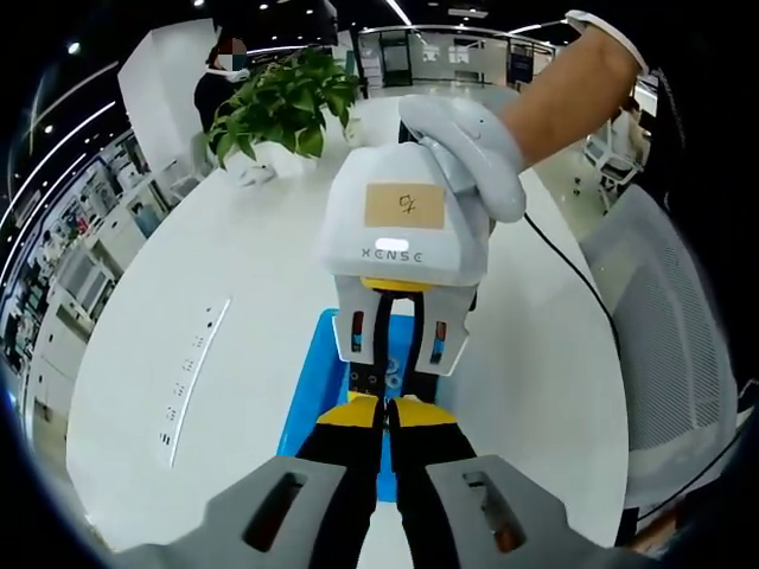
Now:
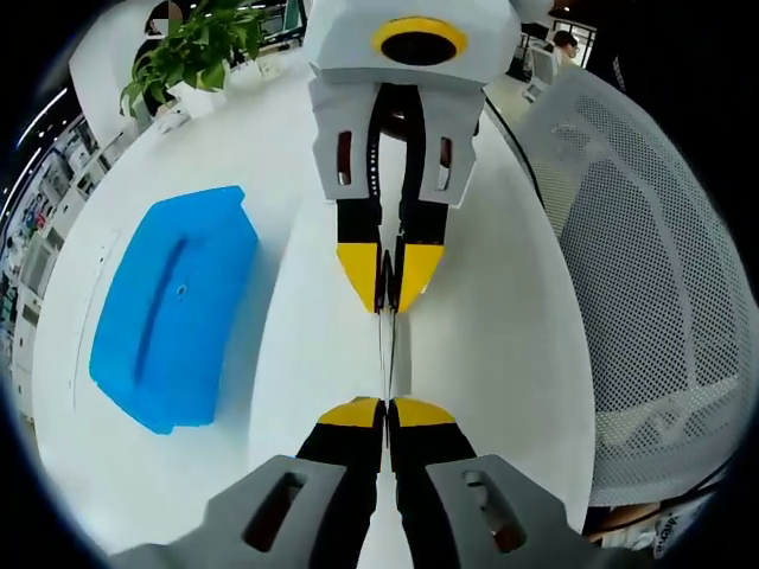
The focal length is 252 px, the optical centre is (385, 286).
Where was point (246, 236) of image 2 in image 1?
hidden
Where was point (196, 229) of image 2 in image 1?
hidden
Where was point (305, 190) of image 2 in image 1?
hidden
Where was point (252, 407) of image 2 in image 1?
hidden
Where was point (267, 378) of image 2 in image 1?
hidden
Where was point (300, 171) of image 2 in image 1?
hidden
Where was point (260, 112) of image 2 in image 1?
hidden
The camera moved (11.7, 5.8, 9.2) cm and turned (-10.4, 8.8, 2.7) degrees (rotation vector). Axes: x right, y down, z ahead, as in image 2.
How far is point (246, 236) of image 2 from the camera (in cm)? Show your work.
Match in image 1: hidden, so can't triangulate
Depth by eye ≈ 16.8 cm
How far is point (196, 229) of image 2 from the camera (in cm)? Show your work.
Match in image 1: hidden, so can't triangulate
Depth by eye ≈ 17.7 cm
